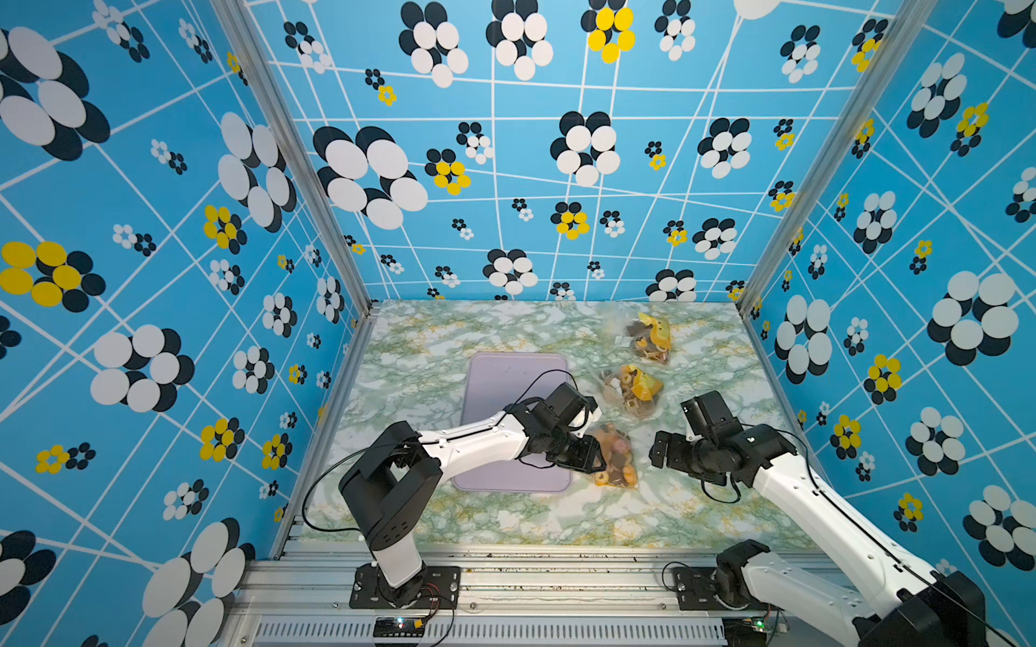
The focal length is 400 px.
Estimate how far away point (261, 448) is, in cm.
81.1
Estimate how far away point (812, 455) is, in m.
0.97
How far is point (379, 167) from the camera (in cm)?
94.0
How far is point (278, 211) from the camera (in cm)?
86.2
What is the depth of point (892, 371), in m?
0.76
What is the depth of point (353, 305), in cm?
122.3
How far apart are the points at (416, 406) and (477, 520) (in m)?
0.32
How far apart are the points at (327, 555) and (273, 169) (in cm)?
81.9
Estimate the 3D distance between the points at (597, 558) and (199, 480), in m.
0.74
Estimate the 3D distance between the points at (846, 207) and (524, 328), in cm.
81.6
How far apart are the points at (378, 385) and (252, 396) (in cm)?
29.9
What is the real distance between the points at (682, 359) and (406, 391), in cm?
75.2
